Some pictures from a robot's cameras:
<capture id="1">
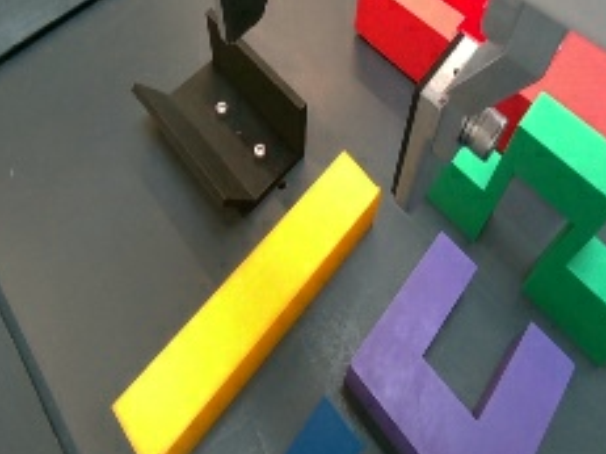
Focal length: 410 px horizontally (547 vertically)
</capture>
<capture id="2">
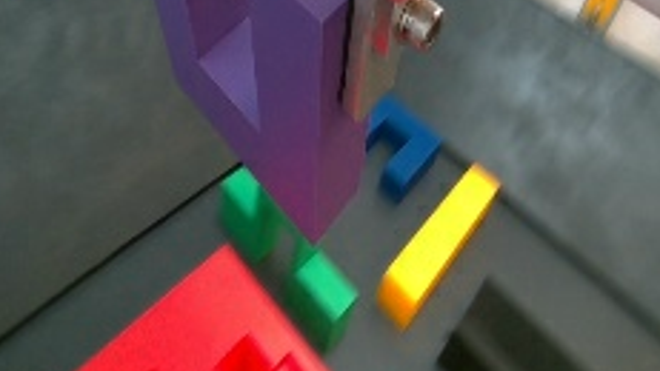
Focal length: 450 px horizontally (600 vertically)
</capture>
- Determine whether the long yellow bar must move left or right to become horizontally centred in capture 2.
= left
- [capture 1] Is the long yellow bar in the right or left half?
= left
